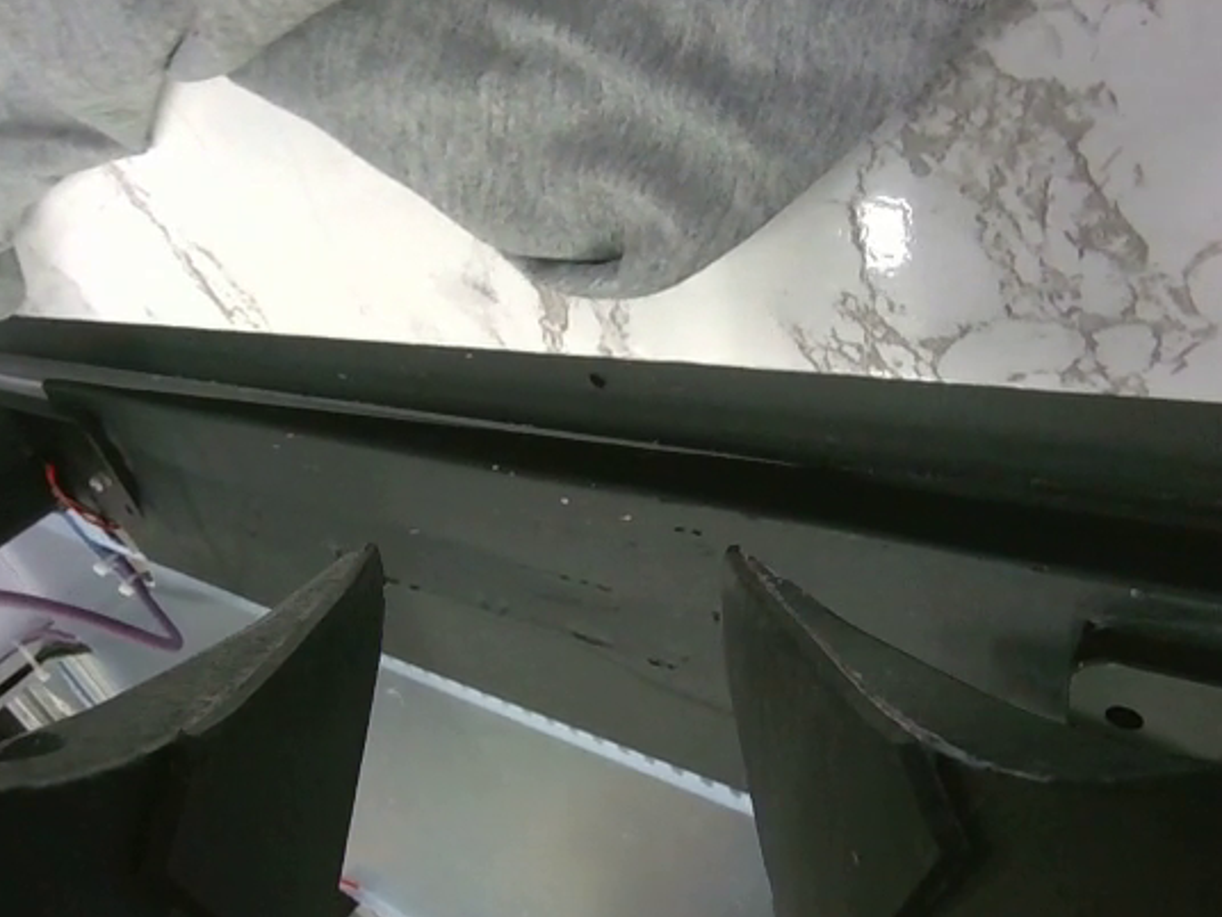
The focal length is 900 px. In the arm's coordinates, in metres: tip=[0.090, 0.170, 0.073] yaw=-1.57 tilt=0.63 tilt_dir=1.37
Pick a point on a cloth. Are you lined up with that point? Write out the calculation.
Cloth: at (607, 78)
Going straight down, the gripper lands at: (730, 371)
Offset right in the picture ≈ -0.024 m
Offset up in the picture ≈ 0.060 m
Picture right, in the arm's axes = (cos(yaw), sin(yaw)) = (cos(-1.57), sin(-1.57)) = (0.001, -1.000)
Picture up, in the arm's axes = (-sin(yaw), cos(yaw)) = (1.000, 0.001)
Move = offset right × picture right + offset up × picture up = -0.024 × (0.001, -1.000) + 0.060 × (1.000, 0.001) = (0.060, 0.024) m
New position = tip + move = (0.090, 0.170) + (0.060, 0.024) = (0.150, 0.194) m
Length of the move = √(0.060² + 0.024²) = 0.065 m
Lined up (within 0.02 m)? 0.065 ≥ 0.02, so no
